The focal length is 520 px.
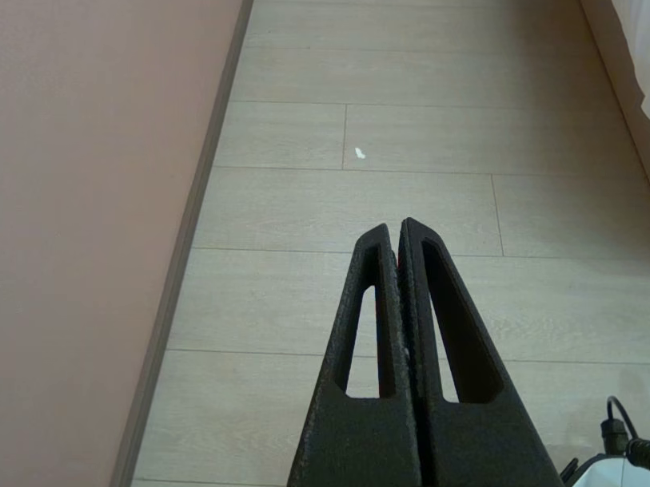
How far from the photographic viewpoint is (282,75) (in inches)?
47.52

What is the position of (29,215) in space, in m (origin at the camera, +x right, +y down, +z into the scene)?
(-0.284, -0.026, 0.516)

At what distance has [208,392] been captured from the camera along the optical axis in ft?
2.593

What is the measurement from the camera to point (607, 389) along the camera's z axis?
757 millimetres

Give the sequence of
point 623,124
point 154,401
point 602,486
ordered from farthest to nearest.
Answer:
point 623,124 > point 154,401 > point 602,486

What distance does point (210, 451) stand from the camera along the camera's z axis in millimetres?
740

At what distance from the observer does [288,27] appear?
4.307 feet

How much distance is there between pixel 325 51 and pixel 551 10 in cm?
59.5

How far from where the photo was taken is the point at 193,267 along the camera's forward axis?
91.9 cm

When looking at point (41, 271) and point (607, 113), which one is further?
point (607, 113)

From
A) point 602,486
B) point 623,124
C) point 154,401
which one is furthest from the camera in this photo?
point 623,124

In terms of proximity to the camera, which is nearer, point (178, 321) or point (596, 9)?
point (178, 321)

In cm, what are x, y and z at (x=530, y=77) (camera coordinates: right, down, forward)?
(46.9, -37.9, 117.6)

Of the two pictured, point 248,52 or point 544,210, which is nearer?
point 544,210

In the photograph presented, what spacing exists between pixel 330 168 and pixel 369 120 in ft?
0.527

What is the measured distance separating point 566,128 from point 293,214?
1.970 ft

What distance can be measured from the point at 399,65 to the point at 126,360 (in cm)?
87.9

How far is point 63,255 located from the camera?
574 mm

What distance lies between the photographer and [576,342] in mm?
804

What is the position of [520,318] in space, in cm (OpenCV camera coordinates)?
(32.1, 12.4, 83.4)

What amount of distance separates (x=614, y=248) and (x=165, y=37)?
837 millimetres

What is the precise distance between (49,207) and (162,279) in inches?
11.94

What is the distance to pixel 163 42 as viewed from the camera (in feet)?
2.730
